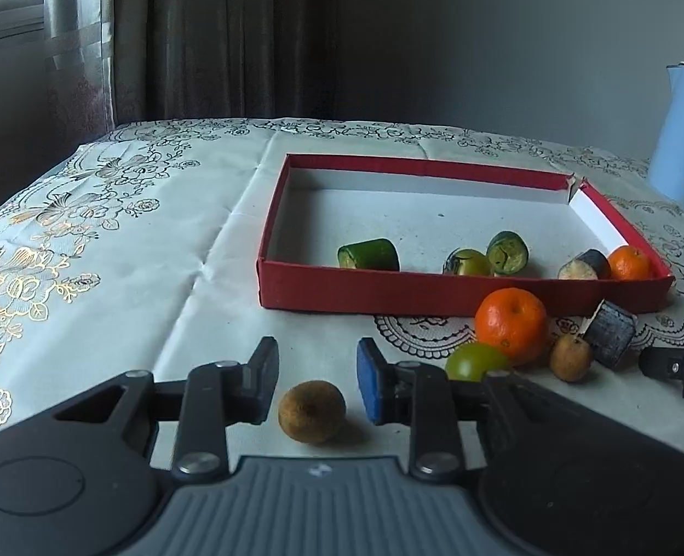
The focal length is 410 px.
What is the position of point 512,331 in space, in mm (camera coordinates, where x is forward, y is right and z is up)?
(201, 90, -29)

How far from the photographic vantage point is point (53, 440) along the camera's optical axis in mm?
58

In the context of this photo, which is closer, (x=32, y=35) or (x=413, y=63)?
(x=32, y=35)

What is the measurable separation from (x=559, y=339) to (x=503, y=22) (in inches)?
43.74

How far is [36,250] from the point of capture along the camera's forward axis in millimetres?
269

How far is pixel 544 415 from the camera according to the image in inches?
3.10

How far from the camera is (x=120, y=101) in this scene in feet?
1.933

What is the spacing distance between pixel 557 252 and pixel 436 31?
1.015 metres

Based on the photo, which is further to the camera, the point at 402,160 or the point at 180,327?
the point at 402,160

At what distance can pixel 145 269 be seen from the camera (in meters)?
0.264

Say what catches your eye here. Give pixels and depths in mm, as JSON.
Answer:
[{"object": "red box", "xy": [461, 297], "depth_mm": 234}, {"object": "bench", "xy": [84, 284], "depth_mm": 244}, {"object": "small brown fruit", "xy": [311, 411], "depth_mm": 156}]

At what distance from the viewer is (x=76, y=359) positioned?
0.191 meters

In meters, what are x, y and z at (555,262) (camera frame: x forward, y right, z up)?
(0.309, 0.179, 0.010)

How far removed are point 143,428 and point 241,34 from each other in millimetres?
930

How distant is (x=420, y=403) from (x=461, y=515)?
1.35 inches

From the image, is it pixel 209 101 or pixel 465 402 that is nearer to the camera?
pixel 465 402

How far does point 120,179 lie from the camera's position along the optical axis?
397 millimetres

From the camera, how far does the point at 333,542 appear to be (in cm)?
4.7
